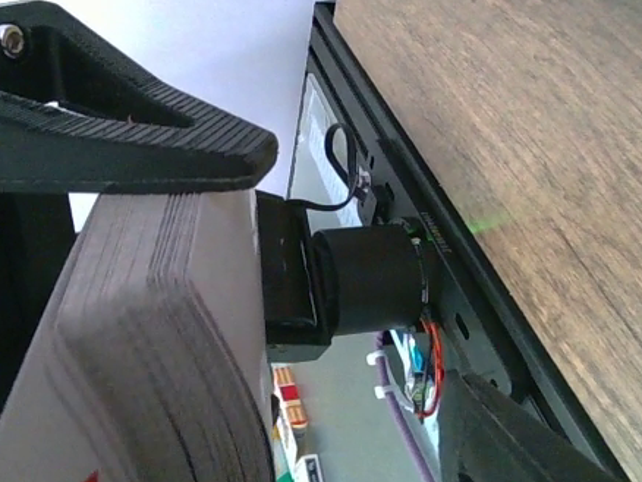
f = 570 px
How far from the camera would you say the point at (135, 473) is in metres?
It's about 0.071 m away.

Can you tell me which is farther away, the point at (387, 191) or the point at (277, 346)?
The point at (387, 191).

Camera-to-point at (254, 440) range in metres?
0.075 m from the camera.

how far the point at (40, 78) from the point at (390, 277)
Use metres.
They're about 0.229 m apart.

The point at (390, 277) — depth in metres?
It's roughly 0.319 m from the lens.

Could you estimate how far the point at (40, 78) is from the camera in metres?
It's roughly 0.120 m from the lens.

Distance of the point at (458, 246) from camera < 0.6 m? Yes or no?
yes

